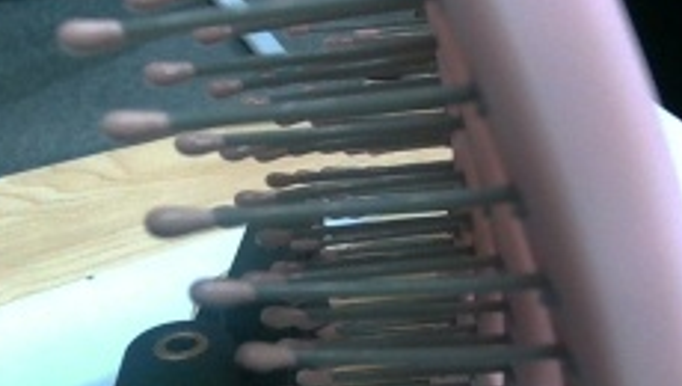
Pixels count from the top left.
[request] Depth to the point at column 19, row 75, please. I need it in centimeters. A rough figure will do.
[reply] Looks like 135 centimeters.
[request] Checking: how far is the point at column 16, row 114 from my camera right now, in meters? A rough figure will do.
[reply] That's 1.26 meters.
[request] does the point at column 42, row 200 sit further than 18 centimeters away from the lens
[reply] yes
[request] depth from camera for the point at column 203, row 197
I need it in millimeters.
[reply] It's 342 millimeters away.
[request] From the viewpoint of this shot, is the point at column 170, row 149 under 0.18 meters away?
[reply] no
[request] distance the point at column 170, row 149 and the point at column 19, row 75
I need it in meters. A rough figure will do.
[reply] About 1.15 meters apart.
